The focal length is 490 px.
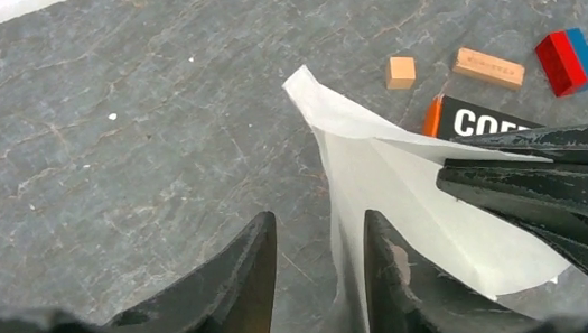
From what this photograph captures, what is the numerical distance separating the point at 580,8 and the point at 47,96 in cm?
60.2

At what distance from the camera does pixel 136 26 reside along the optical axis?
52.3 centimetres

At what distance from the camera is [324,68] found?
0.516 metres

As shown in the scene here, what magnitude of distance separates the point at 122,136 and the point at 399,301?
448mm

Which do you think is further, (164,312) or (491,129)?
(491,129)

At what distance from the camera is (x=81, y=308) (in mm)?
436

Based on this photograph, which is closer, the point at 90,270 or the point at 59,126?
the point at 90,270

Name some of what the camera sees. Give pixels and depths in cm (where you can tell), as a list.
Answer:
- tan block (488,67): 50.7 cm
- filter (391,184)
- red-and-blue block (567,61): 49.4 cm
- small orange cube (401,72): 49.0 cm

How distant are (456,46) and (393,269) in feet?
1.605

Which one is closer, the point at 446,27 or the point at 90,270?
the point at 90,270

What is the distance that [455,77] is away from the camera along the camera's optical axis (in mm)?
518

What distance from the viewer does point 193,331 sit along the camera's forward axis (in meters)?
0.065

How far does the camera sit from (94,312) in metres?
0.436

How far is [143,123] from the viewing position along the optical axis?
490mm

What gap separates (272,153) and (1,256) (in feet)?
0.855

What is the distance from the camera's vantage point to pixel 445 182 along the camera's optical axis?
116 mm

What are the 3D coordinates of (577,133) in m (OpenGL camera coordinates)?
(0.057, 0.006, -0.093)

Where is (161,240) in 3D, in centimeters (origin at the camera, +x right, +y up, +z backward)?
(-12.1, -6.8, -45.7)
